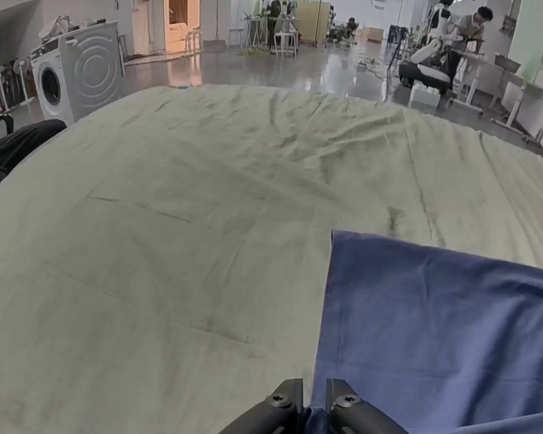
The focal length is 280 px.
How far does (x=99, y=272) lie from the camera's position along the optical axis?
0.25 m

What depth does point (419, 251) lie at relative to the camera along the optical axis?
0.810 feet

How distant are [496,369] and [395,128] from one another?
52.7cm

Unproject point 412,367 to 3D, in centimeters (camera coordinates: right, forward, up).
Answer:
(10.4, 17.0, -11.2)

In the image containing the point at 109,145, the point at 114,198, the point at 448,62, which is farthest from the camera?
the point at 448,62

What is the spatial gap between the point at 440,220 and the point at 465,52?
403.7cm

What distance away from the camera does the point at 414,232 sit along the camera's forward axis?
0.29m

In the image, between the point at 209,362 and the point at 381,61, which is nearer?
the point at 209,362

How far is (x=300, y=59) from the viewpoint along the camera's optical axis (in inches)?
176.90

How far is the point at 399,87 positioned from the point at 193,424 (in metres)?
4.02

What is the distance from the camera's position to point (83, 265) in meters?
0.26

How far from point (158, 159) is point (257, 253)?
27.0cm

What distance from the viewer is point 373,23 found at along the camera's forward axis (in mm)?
5120

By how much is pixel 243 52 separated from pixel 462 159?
5608mm

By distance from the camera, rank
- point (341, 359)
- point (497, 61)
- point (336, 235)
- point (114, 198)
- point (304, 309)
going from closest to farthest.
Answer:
point (341, 359) < point (304, 309) < point (336, 235) < point (114, 198) < point (497, 61)

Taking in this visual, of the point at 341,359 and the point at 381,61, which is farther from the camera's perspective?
the point at 381,61

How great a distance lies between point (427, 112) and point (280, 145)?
2.78 m

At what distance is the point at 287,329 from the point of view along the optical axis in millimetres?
204

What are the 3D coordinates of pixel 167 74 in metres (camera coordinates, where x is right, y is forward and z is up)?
(-1.672, 3.941, 2.252)

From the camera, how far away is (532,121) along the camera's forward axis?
235.8 centimetres

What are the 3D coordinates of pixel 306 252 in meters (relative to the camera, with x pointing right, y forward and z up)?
(0.034, 0.269, -0.034)

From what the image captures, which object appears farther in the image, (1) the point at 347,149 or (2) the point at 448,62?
(2) the point at 448,62

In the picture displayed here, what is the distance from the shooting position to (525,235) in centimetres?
29.2
